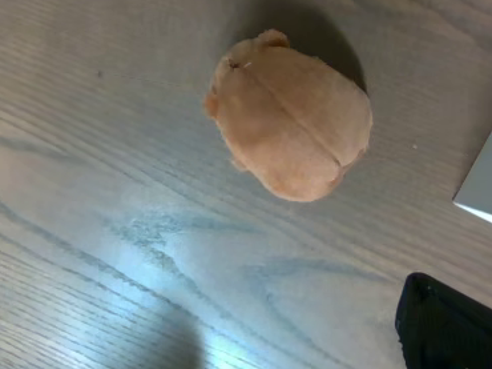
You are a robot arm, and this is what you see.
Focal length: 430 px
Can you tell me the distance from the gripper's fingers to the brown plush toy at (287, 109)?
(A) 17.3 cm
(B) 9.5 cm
(A)

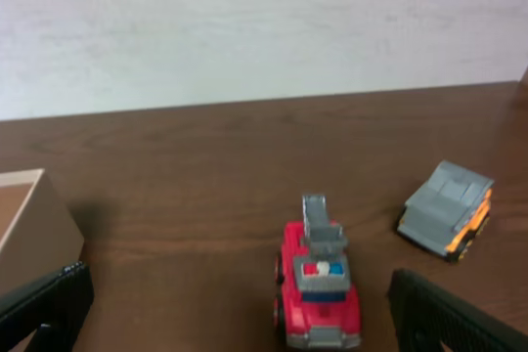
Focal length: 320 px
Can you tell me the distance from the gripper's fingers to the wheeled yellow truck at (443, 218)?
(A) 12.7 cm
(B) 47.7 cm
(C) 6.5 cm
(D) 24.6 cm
(D)

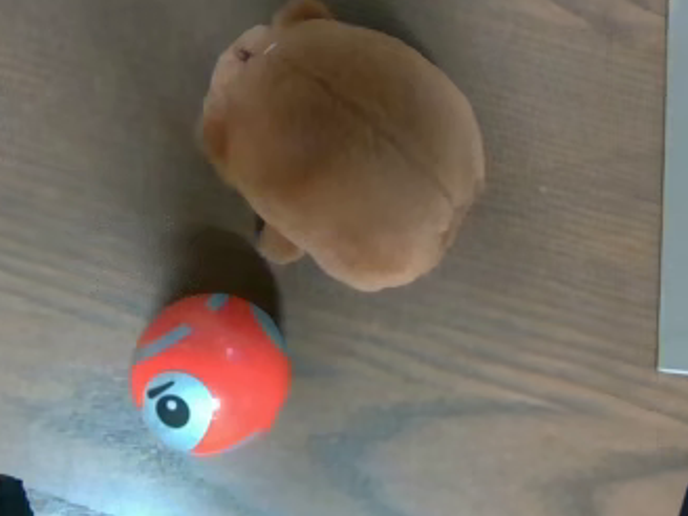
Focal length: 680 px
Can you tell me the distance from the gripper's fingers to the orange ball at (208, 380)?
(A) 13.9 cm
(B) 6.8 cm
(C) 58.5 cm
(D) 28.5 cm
(A)

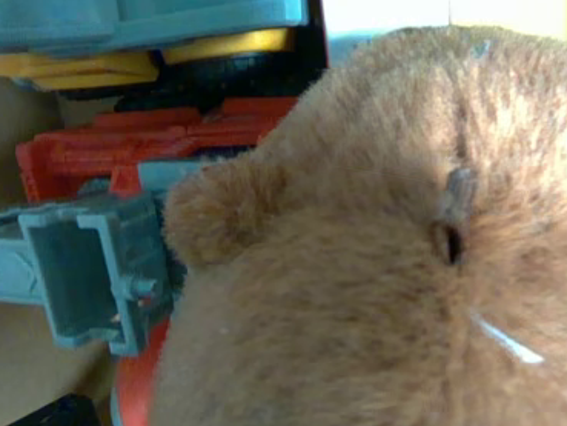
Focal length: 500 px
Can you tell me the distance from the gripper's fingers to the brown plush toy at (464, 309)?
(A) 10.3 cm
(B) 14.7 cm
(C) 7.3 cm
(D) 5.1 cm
(D)

